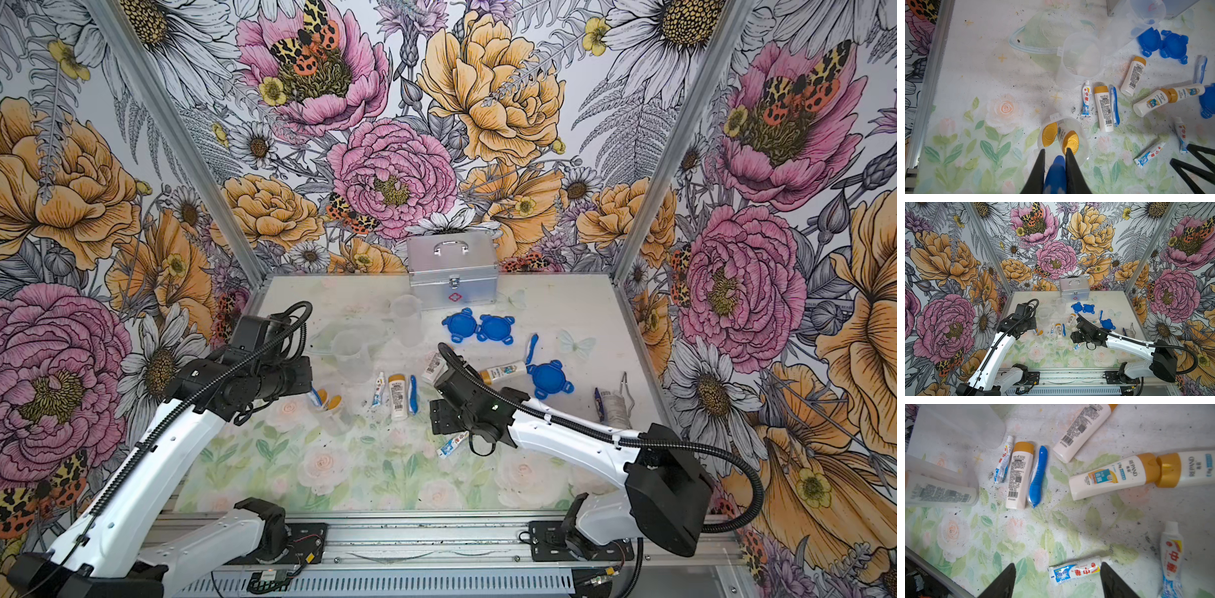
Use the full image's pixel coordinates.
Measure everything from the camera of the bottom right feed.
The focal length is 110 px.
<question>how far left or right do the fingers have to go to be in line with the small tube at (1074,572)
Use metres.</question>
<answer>About 0.026 metres to the right.</answer>
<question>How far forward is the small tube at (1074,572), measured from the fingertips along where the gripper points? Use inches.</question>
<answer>Still 1.8 inches.</answer>
